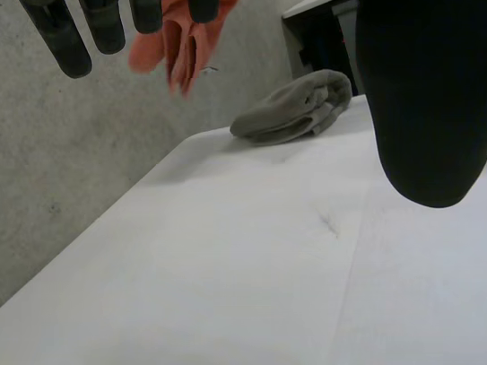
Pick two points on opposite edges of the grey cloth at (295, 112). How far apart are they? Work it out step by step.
True size ≈ 22.8 cm
Edges: (247, 139), (350, 82)
Apparent size = √((350 − 247)² + (139 − 82)²) = 118 px
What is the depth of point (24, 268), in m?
0.61
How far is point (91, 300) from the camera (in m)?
0.47
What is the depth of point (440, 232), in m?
0.34
